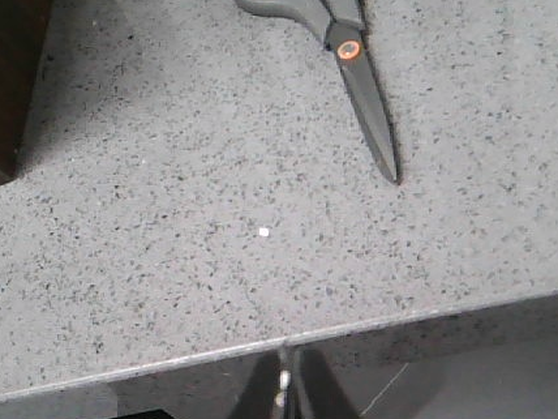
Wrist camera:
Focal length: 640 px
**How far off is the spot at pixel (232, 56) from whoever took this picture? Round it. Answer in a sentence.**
The z-distance from the camera to the spot at pixel (232, 56) is 0.35 m.

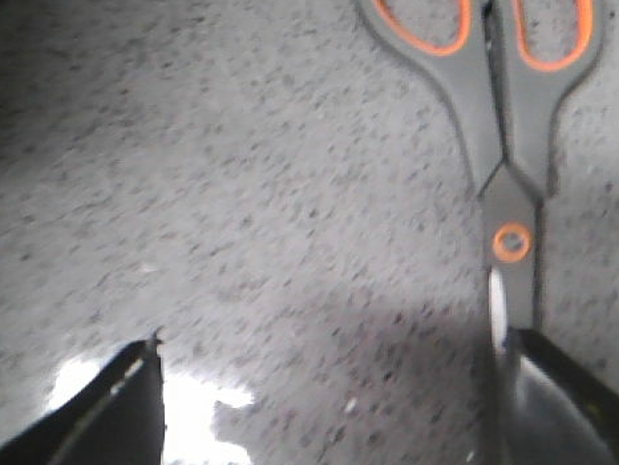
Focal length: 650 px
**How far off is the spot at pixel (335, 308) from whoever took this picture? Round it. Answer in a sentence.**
The z-distance from the camera to the spot at pixel (335, 308) is 0.21 m.

